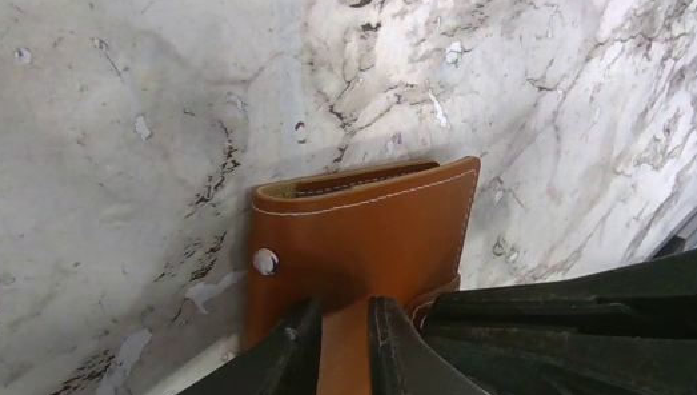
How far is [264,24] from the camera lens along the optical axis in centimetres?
12.4

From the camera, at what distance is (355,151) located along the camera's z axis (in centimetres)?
15.8

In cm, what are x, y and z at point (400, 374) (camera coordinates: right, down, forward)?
(0.8, 2.8, 9.0)

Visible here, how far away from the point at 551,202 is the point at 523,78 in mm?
82

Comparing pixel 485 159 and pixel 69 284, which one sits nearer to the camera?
pixel 69 284

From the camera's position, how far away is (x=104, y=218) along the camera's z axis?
0.371ft

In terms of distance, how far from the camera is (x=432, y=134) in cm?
18.1

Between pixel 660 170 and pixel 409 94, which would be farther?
pixel 660 170

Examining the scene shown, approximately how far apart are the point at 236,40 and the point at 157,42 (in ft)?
0.056

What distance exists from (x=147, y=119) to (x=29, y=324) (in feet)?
0.147

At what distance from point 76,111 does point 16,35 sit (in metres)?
0.015

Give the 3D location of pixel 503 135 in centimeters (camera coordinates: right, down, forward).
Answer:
(5.7, -2.3, 21.4)

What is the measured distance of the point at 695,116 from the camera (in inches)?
15.94

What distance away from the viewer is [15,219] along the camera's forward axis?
0.333ft

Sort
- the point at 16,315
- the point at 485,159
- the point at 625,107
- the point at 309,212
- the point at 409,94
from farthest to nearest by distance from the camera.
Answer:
the point at 625,107
the point at 485,159
the point at 409,94
the point at 309,212
the point at 16,315

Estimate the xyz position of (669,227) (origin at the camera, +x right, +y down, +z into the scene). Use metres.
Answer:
(0.271, 0.025, 0.474)

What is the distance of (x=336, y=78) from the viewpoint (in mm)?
144

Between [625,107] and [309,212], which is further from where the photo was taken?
[625,107]

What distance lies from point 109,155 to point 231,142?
0.088 ft

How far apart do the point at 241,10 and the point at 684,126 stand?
37.4 centimetres

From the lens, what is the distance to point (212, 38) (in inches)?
4.59

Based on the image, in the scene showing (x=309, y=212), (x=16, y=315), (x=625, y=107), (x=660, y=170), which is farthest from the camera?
(x=660, y=170)

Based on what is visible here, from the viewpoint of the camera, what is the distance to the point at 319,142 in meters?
0.148
